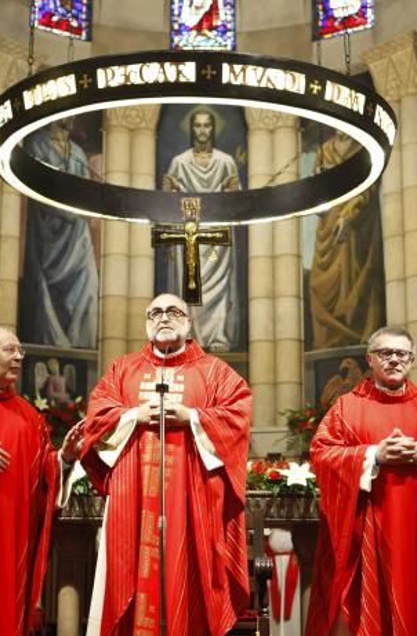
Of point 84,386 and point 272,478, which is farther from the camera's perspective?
point 84,386

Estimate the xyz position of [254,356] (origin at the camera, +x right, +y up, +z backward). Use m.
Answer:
(0.58, -0.48, -15.81)

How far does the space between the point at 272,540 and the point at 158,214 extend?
118 inches

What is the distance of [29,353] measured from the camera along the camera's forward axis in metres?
15.4

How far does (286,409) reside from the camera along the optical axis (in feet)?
50.2

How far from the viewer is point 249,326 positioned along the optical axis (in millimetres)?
16065

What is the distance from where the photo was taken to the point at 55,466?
6.62 meters

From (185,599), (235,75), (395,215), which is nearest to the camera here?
(185,599)

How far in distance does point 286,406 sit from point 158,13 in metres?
5.84

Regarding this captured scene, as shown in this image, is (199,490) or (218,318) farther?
(218,318)

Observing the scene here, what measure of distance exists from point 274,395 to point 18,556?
9427mm

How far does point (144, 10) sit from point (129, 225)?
10.4 ft

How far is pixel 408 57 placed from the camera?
15561 mm

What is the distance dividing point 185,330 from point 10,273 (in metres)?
9.10

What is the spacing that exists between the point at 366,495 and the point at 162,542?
51.9 inches

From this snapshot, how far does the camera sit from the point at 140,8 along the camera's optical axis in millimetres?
17267

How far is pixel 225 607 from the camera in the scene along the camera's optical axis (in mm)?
6192

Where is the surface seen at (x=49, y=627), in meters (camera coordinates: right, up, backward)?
(-1.36, -2.64, -10.86)

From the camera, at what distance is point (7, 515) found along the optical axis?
6306 mm

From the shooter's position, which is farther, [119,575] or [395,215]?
[395,215]

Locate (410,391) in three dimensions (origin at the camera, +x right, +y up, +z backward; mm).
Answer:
(1076, -389, -6748)

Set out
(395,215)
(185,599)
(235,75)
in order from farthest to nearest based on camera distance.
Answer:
1. (395,215)
2. (235,75)
3. (185,599)

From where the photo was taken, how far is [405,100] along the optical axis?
15.6m
